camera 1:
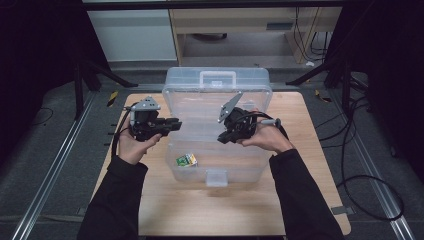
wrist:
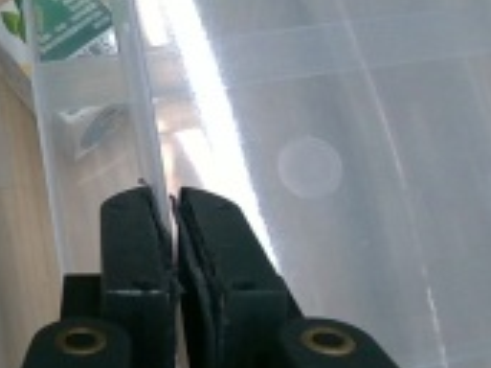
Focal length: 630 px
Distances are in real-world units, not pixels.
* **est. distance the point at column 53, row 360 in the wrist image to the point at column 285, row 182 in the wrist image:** 14 cm
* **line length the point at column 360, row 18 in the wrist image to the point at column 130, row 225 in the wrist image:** 14 cm
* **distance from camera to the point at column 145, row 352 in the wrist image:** 8 cm
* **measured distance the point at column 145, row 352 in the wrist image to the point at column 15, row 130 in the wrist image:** 23 cm
